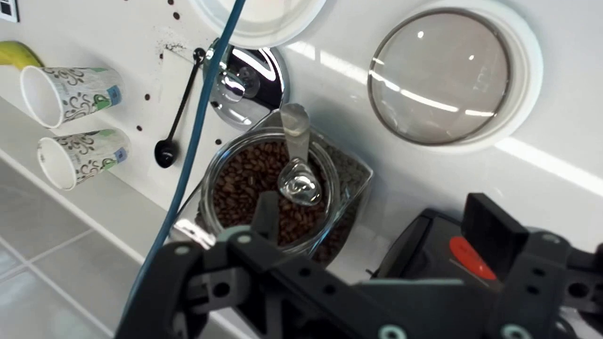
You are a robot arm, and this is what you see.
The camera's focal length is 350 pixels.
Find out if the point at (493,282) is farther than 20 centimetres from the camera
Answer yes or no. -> yes
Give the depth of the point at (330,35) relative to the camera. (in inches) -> Maybe 15.3 inches.
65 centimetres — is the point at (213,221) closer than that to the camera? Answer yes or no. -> yes
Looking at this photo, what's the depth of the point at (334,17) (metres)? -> Estimated at 0.380 metres.
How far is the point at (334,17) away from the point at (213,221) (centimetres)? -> I'd say 25.4 centimetres.
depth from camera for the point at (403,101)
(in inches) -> I'd say 14.6 inches.
